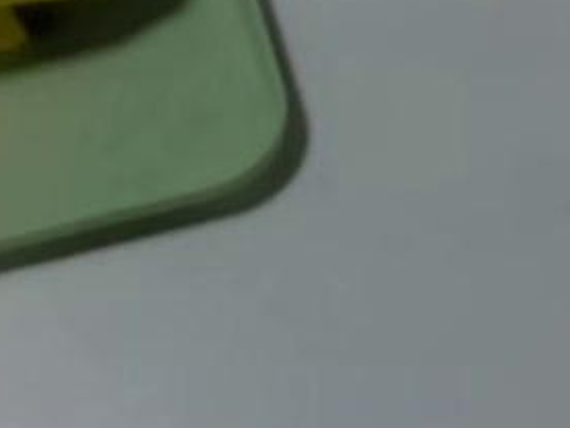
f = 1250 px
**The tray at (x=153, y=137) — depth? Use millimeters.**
about 350 millimeters

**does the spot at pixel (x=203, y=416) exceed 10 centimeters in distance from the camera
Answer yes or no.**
yes

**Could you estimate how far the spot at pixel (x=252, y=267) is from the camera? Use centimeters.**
about 32.8 centimeters

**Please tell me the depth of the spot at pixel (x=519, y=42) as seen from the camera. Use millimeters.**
about 357 millimeters

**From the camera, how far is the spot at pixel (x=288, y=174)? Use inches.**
about 13.5 inches

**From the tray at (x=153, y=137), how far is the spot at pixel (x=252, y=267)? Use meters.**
about 0.050 meters

